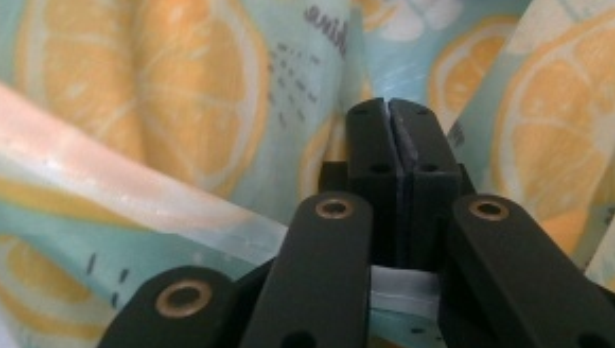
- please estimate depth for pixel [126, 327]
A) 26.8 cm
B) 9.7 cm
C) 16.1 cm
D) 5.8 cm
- D)
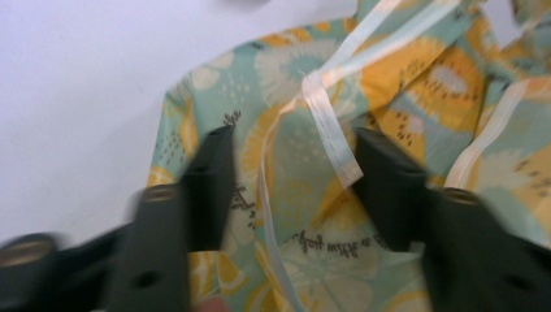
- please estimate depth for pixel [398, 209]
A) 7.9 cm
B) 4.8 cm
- A)
